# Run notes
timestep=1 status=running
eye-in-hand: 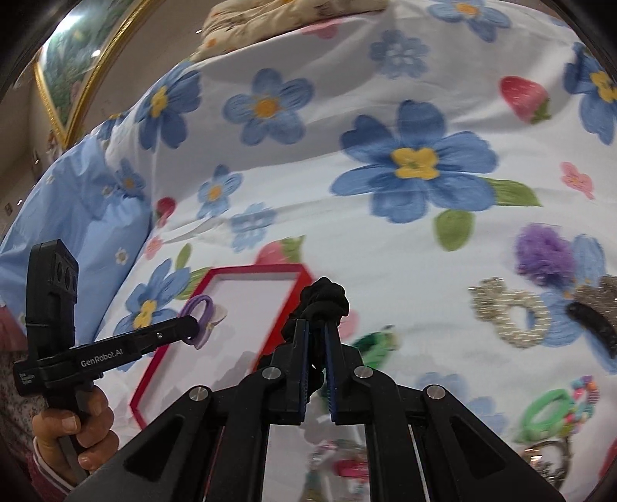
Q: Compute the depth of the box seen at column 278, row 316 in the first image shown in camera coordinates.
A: 9.4 inches
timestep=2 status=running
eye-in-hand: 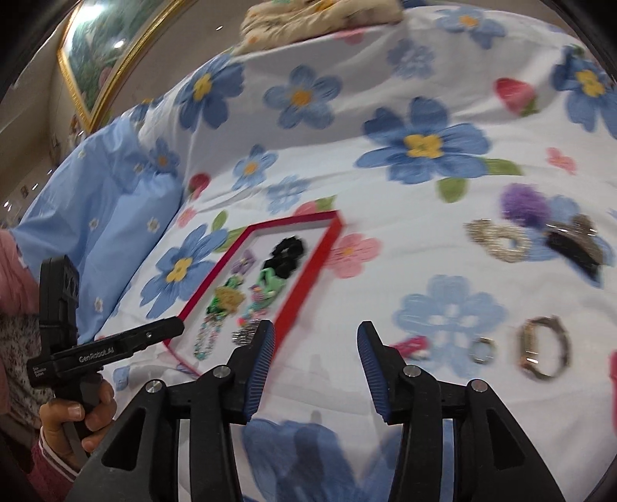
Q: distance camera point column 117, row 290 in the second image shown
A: 21.1 inches
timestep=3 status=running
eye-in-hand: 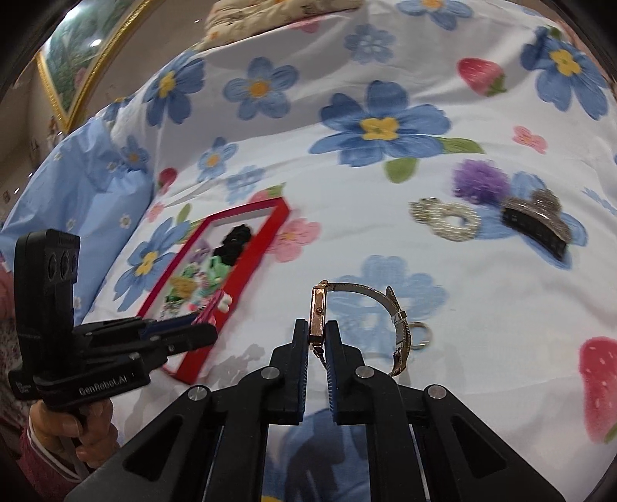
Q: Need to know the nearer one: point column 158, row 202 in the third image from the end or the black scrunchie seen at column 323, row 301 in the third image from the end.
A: the black scrunchie seen at column 323, row 301 in the third image from the end
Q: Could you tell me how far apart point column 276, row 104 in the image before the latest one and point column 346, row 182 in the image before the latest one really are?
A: 11.0 inches
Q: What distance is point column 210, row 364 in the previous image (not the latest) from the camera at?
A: 10.8 inches
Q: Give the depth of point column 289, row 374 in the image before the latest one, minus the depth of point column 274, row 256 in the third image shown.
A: -3.4 inches
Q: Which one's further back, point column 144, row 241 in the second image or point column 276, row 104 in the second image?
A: point column 144, row 241 in the second image
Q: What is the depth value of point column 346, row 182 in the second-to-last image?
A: 16.7 inches
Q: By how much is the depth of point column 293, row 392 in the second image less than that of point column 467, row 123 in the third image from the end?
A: 3.9 inches
